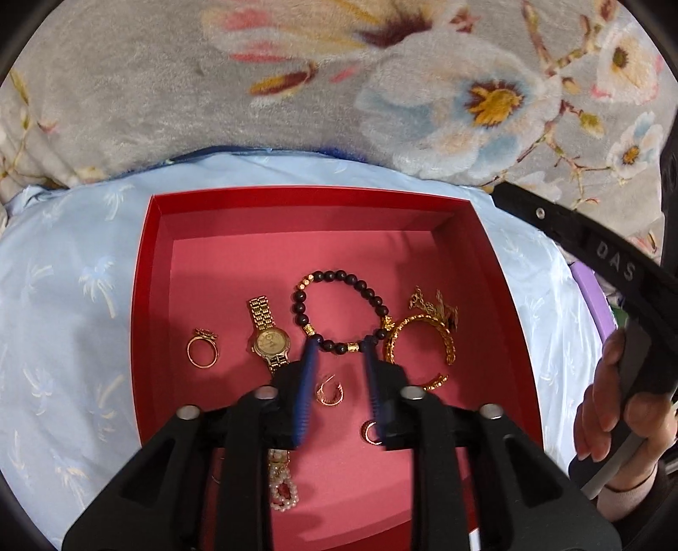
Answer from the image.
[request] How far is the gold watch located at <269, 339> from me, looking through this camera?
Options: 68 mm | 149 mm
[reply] 149 mm
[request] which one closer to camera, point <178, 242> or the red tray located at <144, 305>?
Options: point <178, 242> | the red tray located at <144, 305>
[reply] the red tray located at <144, 305>
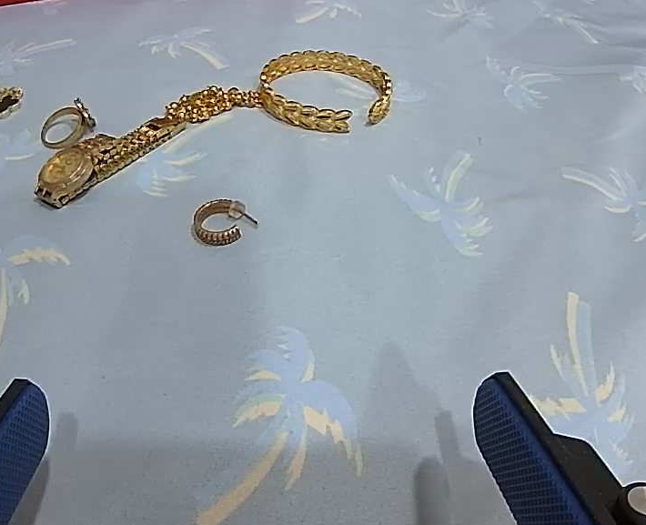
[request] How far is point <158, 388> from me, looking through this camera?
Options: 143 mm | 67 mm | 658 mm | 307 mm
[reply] 143 mm
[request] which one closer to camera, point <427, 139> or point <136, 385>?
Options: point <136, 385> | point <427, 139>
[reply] point <136, 385>
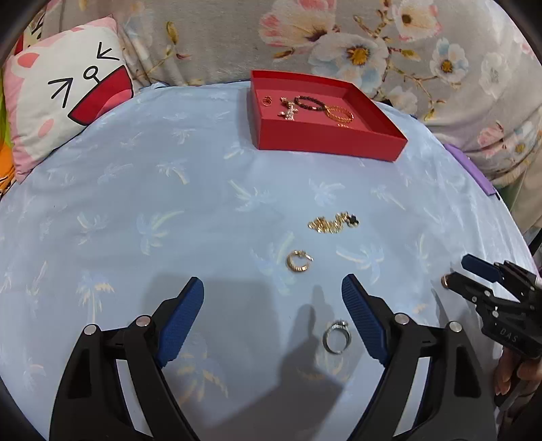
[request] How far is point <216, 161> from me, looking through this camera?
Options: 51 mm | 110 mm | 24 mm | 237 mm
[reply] 237 mm
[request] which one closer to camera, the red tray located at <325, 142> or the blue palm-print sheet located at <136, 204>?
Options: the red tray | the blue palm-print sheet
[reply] the blue palm-print sheet
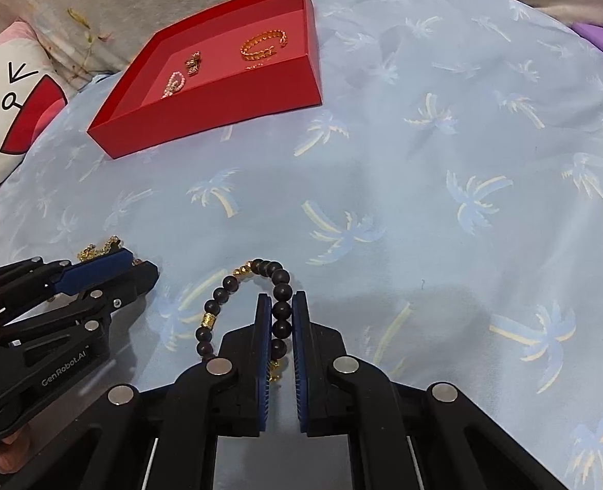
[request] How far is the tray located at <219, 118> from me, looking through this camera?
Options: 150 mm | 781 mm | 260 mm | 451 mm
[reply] 260 mm
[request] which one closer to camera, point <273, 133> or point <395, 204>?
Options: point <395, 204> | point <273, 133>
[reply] point <395, 204>
